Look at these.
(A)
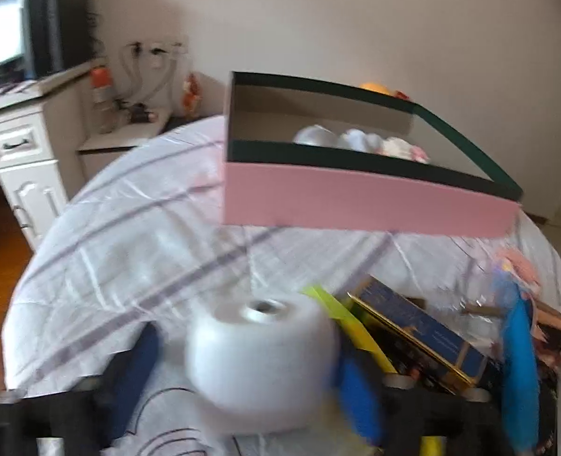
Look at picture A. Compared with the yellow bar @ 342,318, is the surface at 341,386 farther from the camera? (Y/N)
N
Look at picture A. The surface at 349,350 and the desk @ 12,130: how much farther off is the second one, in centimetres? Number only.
46.9
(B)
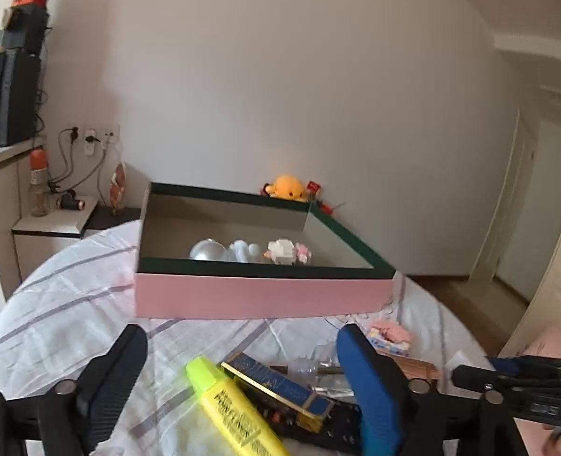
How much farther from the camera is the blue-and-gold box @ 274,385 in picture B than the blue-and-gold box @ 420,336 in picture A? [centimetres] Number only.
5.3
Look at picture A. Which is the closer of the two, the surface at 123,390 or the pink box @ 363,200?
surface at 123,390
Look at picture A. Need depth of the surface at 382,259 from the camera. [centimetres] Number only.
18.2
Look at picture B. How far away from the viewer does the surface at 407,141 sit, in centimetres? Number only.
175.1
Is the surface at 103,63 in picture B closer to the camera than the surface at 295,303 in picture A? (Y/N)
N
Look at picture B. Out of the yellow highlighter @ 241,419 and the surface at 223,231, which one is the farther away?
surface at 223,231
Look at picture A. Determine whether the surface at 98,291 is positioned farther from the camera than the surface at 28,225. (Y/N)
N
